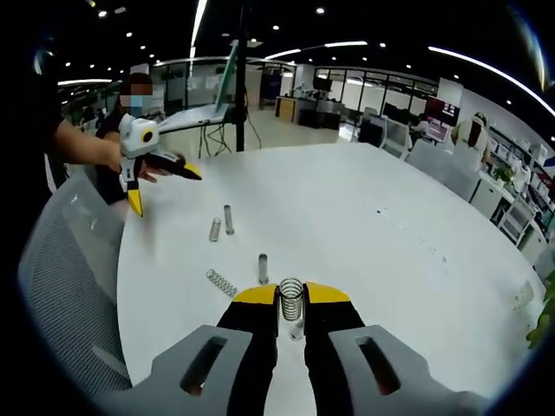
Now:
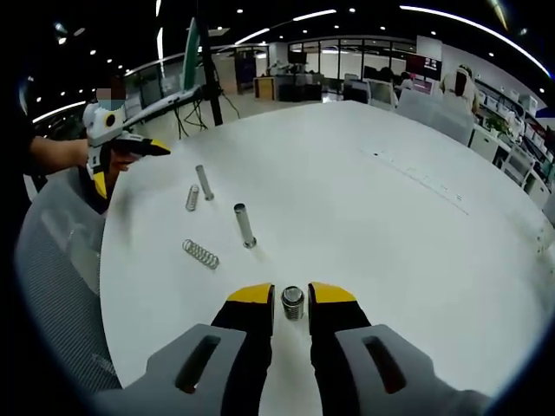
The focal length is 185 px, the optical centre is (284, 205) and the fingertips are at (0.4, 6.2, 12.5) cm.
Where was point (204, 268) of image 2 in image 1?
[223, 295]
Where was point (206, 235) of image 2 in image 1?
[226, 266]
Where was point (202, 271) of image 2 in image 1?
[221, 297]
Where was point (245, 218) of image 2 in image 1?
[265, 266]
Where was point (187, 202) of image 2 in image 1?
[211, 233]
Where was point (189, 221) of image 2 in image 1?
[211, 250]
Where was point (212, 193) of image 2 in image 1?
[232, 229]
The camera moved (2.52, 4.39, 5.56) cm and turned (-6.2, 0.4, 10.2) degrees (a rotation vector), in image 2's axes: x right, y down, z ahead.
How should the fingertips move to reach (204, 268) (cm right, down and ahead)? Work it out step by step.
In image 1: (223, 295)
Lens distortion: too large to triangulate
Estimated depth ≈ 18.7 cm
Right of the camera ≈ -9.2 cm
Down from the camera ≈ 7.3 cm
From the fingertips = (right, down, depth) − fingertips = (-9.2, 7.3, 18.7) − (0.4, 6.2, 12.5) = (-9.6, 1.1, 6.2) cm
Between the fingers? no
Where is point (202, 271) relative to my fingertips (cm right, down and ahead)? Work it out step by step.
In image 1: (221, 297)
Lens distortion: too large to triangulate
Estimated depth ≈ 18.4 cm
Right of the camera ≈ -9.3 cm
Down from the camera ≈ 7.5 cm
From the fingertips = (right, down, depth) − fingertips = (-9.3, 7.5, 18.4) − (0.4, 6.2, 12.5) = (-9.7, 1.3, 5.9) cm
Between the fingers? no
